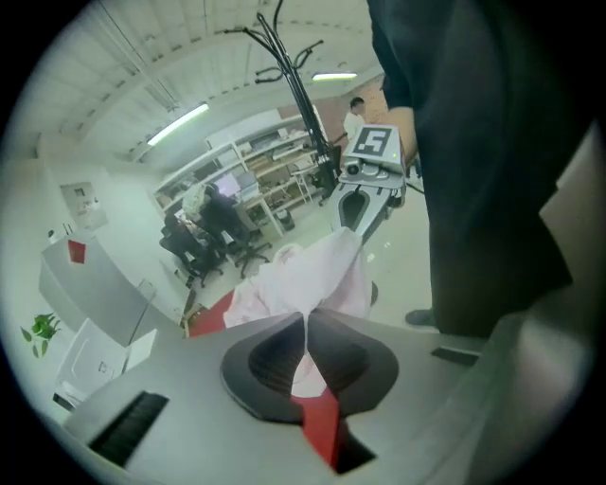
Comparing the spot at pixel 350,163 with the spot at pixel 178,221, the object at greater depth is the spot at pixel 178,221.
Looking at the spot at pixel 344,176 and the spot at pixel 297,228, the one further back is the spot at pixel 297,228.
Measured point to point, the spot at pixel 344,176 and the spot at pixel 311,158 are three hundred eight centimetres apart.
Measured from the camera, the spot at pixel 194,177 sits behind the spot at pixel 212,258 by one hundred fourteen centimetres.
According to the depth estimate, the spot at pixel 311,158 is two hundred eighty-one centimetres from the camera.
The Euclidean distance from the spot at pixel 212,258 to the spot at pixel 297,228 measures one hundred forty-three centimetres.
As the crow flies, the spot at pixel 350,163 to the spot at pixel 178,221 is two hundred thirty-two centimetres.
